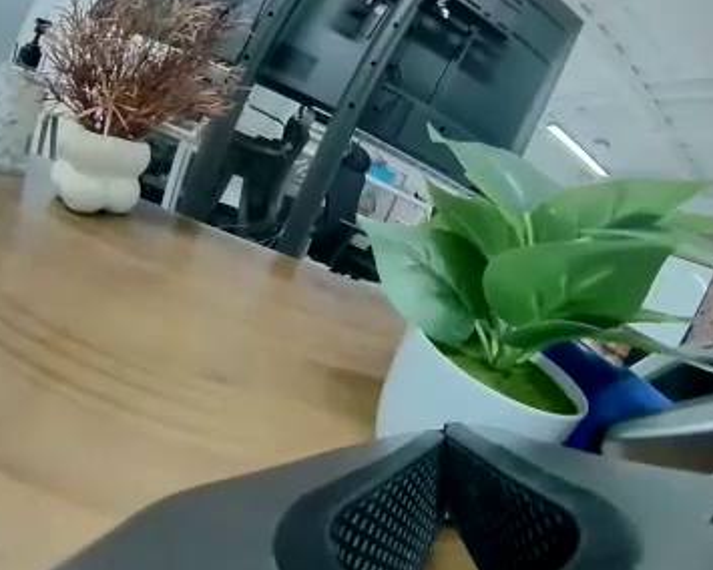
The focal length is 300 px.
Q: How far is pixel 159,292 from me, looking through this camera? A rough figure will do.
A: 9 in
Q: Tell me how far into the scene pixel 671,412 sits, measured from the camera. A rough figure will do.
A: 3 in
Q: Is pixel 310,344 or pixel 541,41 the nearer one?
A: pixel 310,344
Q: Now find how far pixel 159,292 is from pixel 270,334. A rough figure will do.
A: 4 in
Q: What's the range from the camera to pixel 270,334? A rough figure will do.
A: 10 in
Q: Less than 10 in from the camera: is that where pixel 290,217 is?
A: no
Q: What's the depth to pixel 233,354? A rough figure will do.
A: 8 in
